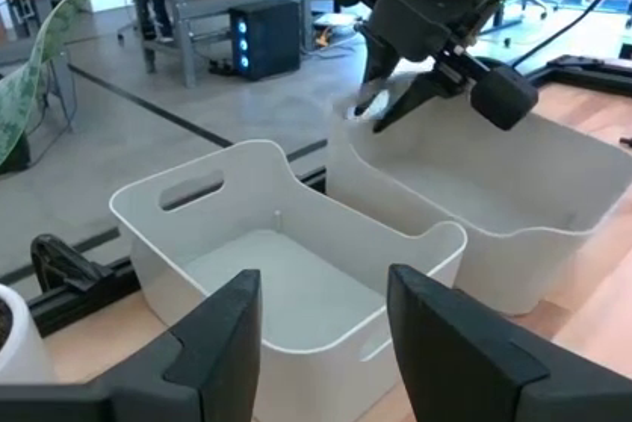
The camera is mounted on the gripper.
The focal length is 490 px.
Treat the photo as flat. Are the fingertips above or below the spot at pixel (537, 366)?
Above.
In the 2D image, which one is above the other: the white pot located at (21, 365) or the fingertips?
The fingertips.
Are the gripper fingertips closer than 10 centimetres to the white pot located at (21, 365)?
Nope.
